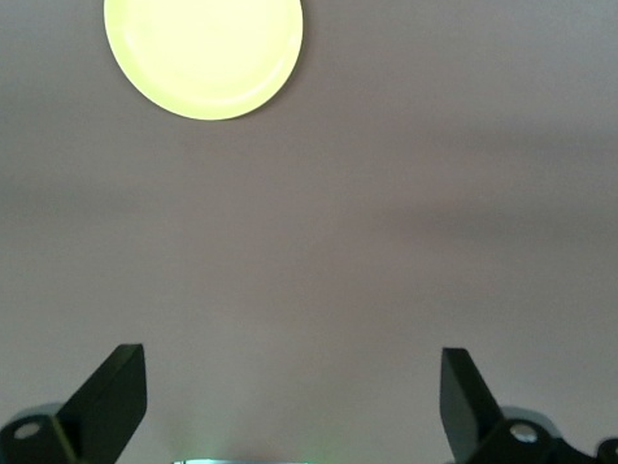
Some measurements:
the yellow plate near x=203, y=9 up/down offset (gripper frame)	up by 183 millimeters
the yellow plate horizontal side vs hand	left
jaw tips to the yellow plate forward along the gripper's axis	343 millimeters
